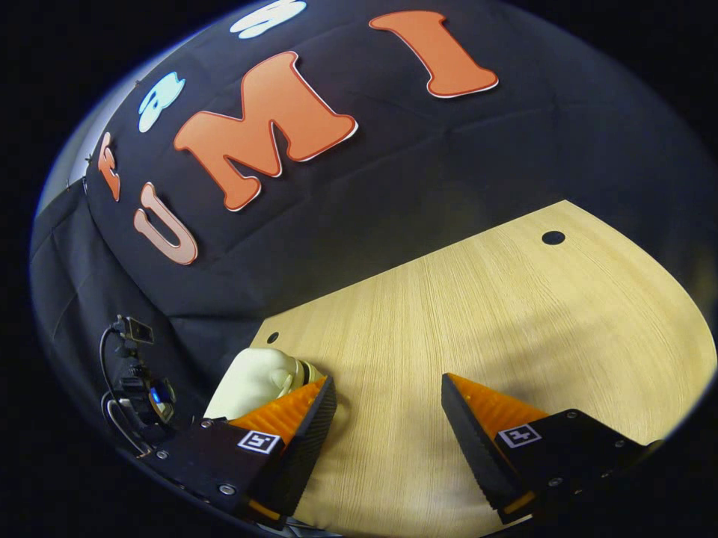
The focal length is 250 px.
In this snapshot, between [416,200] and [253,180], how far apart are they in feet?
1.194

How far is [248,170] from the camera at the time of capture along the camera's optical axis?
0.444 metres

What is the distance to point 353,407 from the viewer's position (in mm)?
356

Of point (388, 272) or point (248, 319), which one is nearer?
point (388, 272)

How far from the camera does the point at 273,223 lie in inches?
21.32

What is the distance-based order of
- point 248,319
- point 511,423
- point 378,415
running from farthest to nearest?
point 248,319, point 378,415, point 511,423

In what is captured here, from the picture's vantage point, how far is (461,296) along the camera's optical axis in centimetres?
44.5

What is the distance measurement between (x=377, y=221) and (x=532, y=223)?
38.9cm

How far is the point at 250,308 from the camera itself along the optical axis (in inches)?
30.79

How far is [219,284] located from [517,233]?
883 millimetres

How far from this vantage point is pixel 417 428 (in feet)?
0.869

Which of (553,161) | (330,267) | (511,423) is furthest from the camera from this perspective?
(330,267)

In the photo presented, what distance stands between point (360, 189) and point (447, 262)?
0.283m

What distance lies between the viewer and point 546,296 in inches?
12.75

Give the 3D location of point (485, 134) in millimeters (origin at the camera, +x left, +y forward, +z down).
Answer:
(-241, 359, -308)

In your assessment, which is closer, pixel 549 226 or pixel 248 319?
pixel 549 226

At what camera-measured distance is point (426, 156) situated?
41.3cm

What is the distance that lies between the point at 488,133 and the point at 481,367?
1.604 ft

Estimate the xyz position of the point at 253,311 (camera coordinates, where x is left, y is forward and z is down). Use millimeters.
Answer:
(382, 792, 170)

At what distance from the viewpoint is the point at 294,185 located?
18.58 inches

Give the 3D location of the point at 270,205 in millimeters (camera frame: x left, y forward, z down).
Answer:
(204, 507, -165)

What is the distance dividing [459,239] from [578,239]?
0.303 meters

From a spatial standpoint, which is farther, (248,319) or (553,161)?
(248,319)
